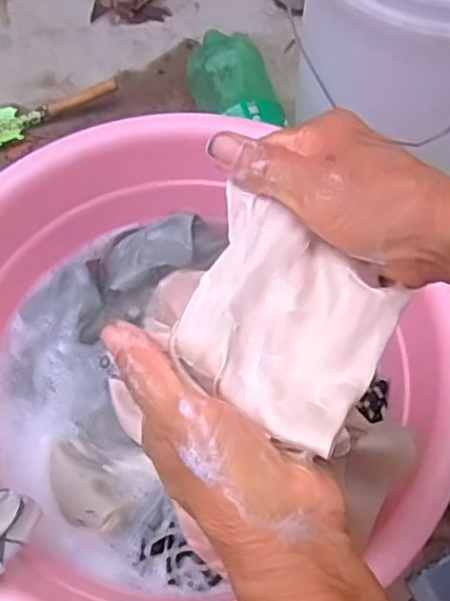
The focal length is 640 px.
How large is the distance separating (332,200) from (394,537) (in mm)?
314

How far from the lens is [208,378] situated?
29.1 cm

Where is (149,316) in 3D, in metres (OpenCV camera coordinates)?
(-0.080, 0.016, 0.676)

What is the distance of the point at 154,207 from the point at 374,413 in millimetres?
314

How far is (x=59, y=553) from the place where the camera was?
55.7 centimetres

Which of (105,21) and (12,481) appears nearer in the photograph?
(12,481)

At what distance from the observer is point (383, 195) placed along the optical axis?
0.282m

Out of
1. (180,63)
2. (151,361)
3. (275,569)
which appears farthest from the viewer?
(180,63)

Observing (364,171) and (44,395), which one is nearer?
(364,171)

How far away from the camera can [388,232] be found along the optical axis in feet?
0.928

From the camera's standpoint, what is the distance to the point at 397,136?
0.704 meters

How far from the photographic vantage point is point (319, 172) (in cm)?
29.2

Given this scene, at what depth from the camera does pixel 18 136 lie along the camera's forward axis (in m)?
0.867

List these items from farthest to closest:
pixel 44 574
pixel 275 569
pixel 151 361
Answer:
pixel 44 574, pixel 151 361, pixel 275 569

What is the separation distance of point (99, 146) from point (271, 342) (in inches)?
15.83

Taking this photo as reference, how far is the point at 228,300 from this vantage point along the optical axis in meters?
0.295

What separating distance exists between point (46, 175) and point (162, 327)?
190mm

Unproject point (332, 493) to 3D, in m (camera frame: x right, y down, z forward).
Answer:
(0.047, 0.083, 0.279)

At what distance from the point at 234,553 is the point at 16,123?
0.759 metres

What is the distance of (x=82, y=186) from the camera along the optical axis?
2.091 feet

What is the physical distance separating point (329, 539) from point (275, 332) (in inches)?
3.58

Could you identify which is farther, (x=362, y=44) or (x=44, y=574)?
(x=362, y=44)

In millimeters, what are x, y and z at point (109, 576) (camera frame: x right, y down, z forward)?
(-100, 239, 560)
